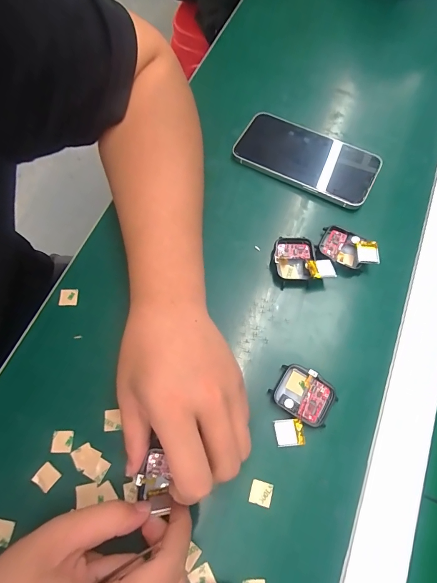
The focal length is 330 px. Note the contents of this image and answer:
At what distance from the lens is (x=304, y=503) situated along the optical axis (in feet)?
0.794

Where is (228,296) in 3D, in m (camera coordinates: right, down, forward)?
(0.009, 0.005, 0.302)

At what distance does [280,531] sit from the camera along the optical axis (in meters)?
0.237

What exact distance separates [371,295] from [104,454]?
259 millimetres

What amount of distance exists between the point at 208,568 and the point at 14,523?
0.142 m

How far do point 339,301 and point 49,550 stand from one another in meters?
0.267

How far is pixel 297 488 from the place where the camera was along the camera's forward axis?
24.5cm

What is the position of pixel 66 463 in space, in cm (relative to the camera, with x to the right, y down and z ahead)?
(-11.5, 13.0, 25.2)

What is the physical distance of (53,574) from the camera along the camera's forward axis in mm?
170

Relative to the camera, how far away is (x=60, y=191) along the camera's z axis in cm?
108.9

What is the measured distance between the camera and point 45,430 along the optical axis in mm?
261

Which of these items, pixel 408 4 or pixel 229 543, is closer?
pixel 229 543

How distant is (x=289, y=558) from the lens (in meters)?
0.231

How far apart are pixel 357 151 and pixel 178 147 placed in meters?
0.192

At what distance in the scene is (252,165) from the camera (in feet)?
1.145

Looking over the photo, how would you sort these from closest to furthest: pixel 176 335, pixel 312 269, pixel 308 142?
1. pixel 176 335
2. pixel 312 269
3. pixel 308 142

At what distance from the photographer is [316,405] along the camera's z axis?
0.852 feet

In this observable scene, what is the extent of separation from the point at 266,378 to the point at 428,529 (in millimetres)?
1107

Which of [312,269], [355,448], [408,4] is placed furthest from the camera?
[408,4]

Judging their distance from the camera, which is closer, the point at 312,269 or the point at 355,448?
the point at 355,448

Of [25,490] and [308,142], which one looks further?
[308,142]

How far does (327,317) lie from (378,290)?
0.052m

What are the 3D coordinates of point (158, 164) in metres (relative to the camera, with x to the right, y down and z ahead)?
(-0.049, -0.104, 0.275)
